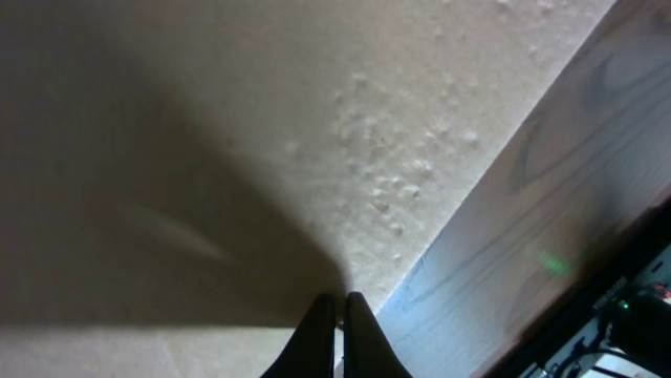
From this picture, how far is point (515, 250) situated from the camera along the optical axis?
301 mm

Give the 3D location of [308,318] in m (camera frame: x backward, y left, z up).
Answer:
(-0.076, 0.007, -0.029)

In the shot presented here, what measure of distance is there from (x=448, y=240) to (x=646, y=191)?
0.781 feet

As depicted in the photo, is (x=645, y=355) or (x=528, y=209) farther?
(x=645, y=355)

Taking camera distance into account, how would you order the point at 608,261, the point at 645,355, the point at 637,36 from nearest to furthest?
the point at 637,36 < the point at 645,355 < the point at 608,261

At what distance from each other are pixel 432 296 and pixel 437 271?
0.94 inches

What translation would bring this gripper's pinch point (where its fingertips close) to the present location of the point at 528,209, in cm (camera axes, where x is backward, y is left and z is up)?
(-19.5, -16.5, 1.6)

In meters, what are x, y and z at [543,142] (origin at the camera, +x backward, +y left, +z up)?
(-0.272, -0.165, 0.038)

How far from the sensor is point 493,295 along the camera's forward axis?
12.25 inches

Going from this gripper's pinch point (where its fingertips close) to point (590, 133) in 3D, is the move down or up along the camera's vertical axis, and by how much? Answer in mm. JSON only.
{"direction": "up", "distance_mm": 81}

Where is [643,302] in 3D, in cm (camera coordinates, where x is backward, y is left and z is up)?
(-32.2, -29.2, -10.9)

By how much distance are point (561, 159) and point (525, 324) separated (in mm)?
173

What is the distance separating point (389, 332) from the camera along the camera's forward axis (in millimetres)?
282

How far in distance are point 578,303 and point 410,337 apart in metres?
0.196

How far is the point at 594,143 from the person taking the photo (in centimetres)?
29.3

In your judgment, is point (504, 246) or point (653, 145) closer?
point (504, 246)

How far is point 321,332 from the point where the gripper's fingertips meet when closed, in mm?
25

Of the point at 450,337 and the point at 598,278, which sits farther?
the point at 598,278

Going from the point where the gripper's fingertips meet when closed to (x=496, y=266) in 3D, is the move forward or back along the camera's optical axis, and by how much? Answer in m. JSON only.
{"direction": "forward", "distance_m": 0.204}

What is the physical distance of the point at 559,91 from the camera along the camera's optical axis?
0.261m

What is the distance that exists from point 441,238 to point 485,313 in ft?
0.349

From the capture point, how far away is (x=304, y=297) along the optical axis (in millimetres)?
104

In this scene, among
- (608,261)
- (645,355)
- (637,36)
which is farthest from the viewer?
(608,261)

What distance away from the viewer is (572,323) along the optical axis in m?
0.342

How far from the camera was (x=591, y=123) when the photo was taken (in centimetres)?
28.4

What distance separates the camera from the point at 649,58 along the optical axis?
0.282 meters

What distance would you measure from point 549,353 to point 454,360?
108 millimetres
